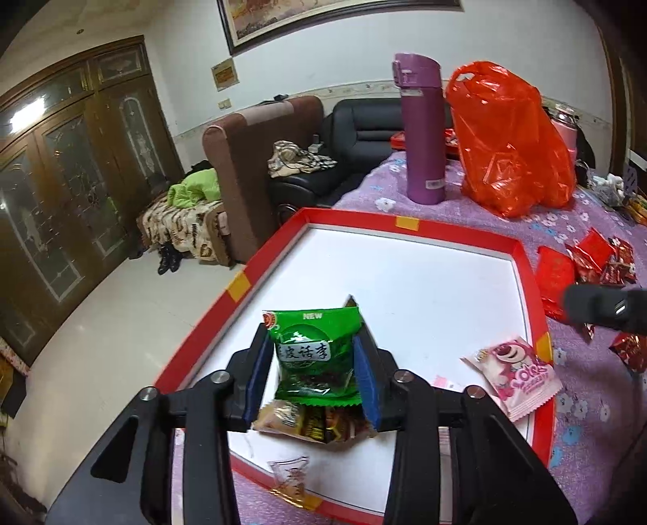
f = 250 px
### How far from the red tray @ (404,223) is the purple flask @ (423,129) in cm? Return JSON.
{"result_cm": 14.6}

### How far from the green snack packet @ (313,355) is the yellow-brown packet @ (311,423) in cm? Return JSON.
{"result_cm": 3.9}

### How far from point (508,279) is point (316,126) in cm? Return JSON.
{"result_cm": 171.2}

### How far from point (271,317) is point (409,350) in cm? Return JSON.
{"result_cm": 11.0}

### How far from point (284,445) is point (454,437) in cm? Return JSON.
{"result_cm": 10.8}

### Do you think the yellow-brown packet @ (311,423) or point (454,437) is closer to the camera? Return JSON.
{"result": "point (454,437)"}

